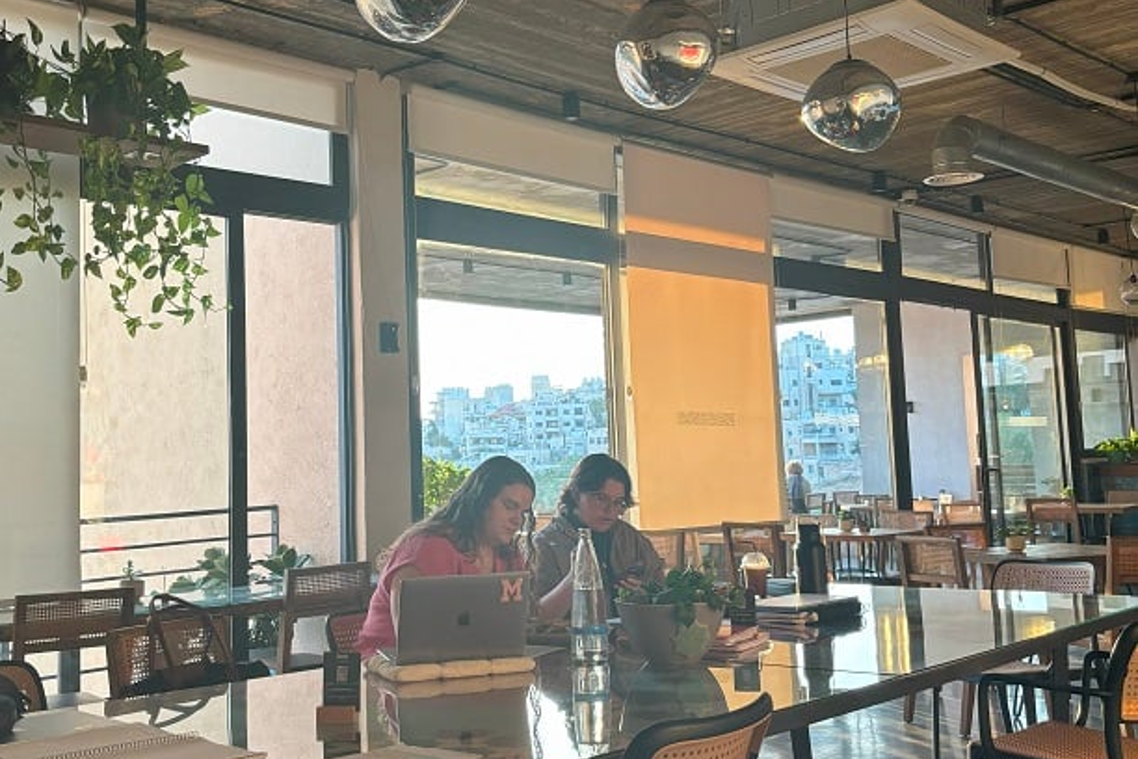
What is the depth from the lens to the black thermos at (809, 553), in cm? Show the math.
Opposite edges: (808, 521), (813, 594)
Physical size across the view: about 25.0 cm
Size in pixels = sqrt((813 - 808)^2 + (594 - 521)^2) = 73 px
Focal length: about 1330 px
Distance = focal length * physical size / size in pixels = 1330 * 25.0 / 73 = 455.5 cm
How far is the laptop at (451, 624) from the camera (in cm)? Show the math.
Opposite edges: (393, 621), (527, 616)
Physical size across the view: about 31.3 cm
Size in pixels = sqrt((527 - 393)^2 + (621 - 616)^2) = 134 px
Distance = focal length * physical size / size in pixels = 1330 * 31.3 / 134 = 310.7 cm
